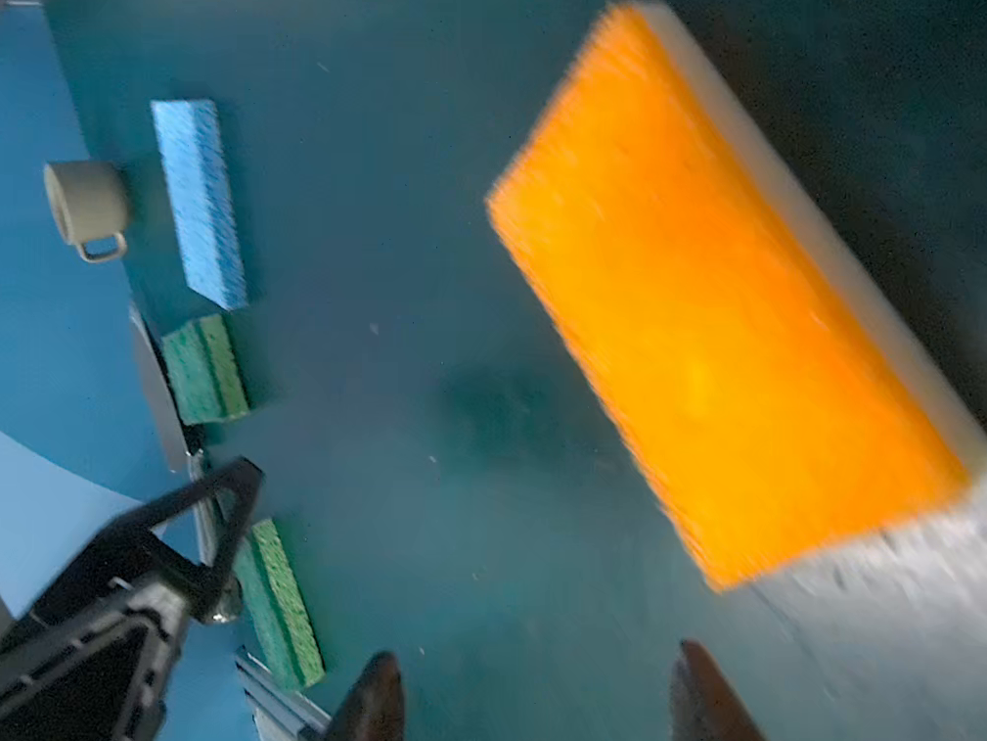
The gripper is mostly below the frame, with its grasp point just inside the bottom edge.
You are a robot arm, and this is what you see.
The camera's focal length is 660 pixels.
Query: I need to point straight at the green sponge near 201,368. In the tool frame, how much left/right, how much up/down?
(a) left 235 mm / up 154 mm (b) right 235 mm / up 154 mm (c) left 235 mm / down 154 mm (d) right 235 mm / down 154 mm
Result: (c) left 235 mm / down 154 mm
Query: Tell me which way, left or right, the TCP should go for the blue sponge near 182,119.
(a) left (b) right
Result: (a) left
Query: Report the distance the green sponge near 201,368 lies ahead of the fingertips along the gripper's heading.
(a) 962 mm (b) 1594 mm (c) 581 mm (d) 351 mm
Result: (d) 351 mm
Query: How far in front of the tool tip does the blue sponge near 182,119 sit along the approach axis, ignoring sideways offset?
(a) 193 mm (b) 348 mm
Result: (b) 348 mm
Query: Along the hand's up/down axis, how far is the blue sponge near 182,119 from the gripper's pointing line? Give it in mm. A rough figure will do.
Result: Up 11 mm
